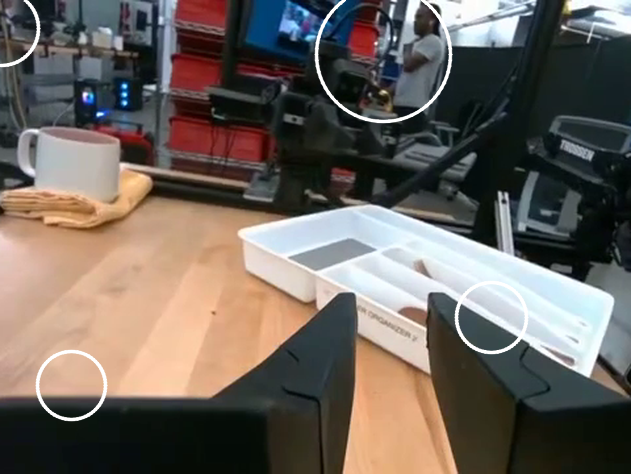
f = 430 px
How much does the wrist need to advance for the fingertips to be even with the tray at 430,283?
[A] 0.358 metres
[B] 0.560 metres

[A]

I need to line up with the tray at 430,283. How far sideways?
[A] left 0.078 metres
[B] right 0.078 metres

[B]

